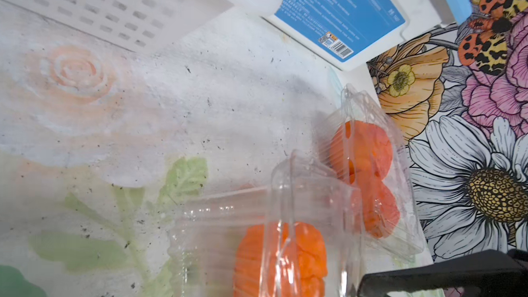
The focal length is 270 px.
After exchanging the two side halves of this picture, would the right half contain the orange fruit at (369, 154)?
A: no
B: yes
A: no
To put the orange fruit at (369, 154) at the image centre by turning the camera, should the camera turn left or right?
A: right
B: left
A: right
